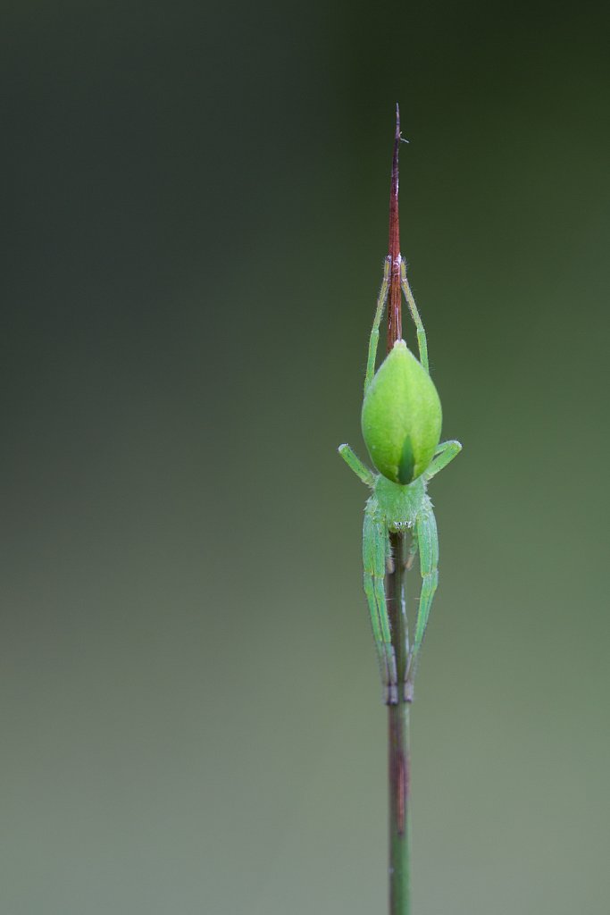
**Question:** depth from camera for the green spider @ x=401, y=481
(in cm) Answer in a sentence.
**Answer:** Looking through the camera, the green spider @ x=401, y=481 is about 7.8 centimetres away.

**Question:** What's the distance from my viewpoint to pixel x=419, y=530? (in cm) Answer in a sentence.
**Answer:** The depth at pixel x=419, y=530 is 8.6 centimetres.

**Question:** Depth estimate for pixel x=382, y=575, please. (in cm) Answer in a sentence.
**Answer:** Looking through the camera, pixel x=382, y=575 is about 8.5 centimetres away.

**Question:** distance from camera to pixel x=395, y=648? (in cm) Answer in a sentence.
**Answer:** Looking through the camera, pixel x=395, y=648 is about 8.1 centimetres away.

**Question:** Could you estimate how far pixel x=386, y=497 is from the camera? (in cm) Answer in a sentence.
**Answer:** From the lens, pixel x=386, y=497 is about 8.5 centimetres away.

